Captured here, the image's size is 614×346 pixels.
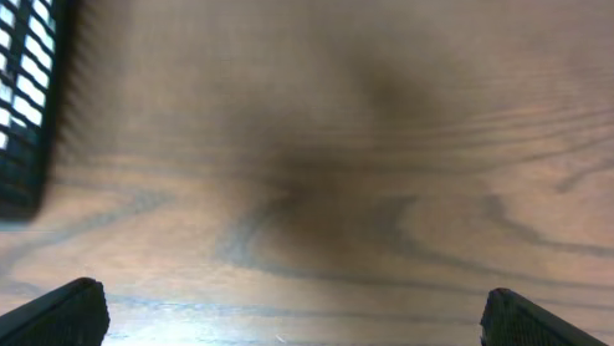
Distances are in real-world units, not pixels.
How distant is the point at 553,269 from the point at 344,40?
20.5 cm

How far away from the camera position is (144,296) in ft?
0.761

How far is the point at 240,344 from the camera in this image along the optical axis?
231 mm

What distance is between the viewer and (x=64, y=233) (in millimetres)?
237

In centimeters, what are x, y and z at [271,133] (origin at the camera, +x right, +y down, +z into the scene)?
(-2.3, -2.6, 26.6)

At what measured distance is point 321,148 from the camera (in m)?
0.266

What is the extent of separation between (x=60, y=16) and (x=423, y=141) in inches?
10.03

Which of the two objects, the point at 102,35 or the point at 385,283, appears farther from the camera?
the point at 102,35

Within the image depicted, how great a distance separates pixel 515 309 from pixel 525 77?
0.259 metres

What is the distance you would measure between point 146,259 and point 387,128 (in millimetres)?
175

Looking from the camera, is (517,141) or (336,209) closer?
(336,209)

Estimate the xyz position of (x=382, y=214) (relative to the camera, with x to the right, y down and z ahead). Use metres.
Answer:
(0.048, 0.026, 0.259)

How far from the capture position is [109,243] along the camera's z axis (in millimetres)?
238

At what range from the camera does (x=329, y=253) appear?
0.817ft

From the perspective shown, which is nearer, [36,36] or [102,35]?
[36,36]

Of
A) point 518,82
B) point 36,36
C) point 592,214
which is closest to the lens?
point 36,36

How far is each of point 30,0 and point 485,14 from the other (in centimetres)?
30.5

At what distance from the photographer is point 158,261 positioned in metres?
0.238

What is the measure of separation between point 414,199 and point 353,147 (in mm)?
52

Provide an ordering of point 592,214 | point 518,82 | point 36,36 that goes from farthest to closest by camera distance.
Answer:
1. point 518,82
2. point 592,214
3. point 36,36

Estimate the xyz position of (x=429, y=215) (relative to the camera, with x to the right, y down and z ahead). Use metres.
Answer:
(0.078, 0.027, 0.261)

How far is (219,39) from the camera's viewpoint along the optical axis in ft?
0.922

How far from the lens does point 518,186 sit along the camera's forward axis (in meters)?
0.272
